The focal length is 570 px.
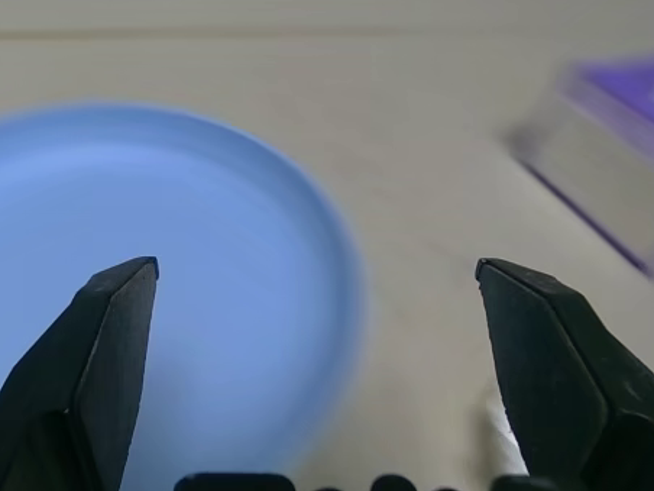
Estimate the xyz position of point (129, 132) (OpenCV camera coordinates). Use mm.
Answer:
(-94, -54, 262)

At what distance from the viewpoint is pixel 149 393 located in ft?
0.635

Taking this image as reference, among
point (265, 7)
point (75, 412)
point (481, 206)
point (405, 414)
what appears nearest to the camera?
point (75, 412)

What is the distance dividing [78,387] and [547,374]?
7.3 cm

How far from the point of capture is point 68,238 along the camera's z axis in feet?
0.761

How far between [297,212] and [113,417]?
16.1cm

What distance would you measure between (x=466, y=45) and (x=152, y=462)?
14.75 inches

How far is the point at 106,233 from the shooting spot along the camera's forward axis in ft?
0.776

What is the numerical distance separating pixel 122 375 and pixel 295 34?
0.356 m

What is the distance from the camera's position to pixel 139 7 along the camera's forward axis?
39.5 cm

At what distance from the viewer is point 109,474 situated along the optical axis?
0.084m

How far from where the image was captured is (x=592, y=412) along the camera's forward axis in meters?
0.083

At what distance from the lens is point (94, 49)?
35.0 cm

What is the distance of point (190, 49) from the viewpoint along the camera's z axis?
36.8 cm

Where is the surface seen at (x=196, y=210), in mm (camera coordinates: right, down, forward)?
(-58, -15, 247)

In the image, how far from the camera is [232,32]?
39.2 centimetres

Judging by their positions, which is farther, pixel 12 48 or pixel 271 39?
pixel 271 39

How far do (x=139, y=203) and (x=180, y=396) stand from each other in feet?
0.311

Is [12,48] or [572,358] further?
[12,48]

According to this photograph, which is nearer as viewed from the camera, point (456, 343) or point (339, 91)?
point (456, 343)

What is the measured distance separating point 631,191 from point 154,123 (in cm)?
23.5

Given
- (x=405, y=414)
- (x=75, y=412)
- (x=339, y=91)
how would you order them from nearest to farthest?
(x=75, y=412)
(x=405, y=414)
(x=339, y=91)

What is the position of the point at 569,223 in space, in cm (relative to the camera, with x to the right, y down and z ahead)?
(12.8, -1.2, 31.3)
